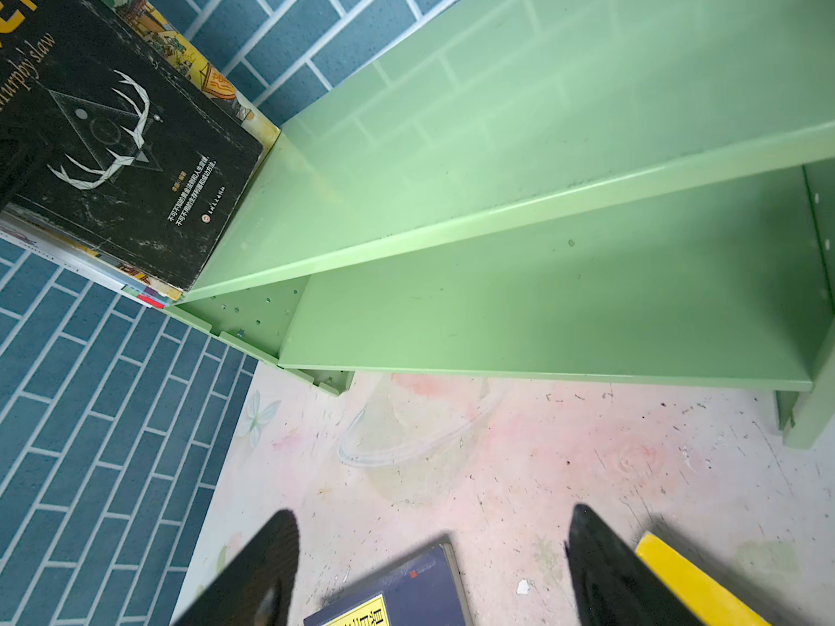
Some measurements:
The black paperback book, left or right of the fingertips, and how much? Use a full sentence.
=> I need to move sideways to line up with the black paperback book, and the move is 27 centimetres left.
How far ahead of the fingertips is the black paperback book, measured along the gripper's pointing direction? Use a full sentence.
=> The along-axis distance from the fingertips to the black paperback book works out to 23 centimetres.
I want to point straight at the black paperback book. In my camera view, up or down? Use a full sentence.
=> In the wrist camera frame, the gripper points at the black paperback book by going up.
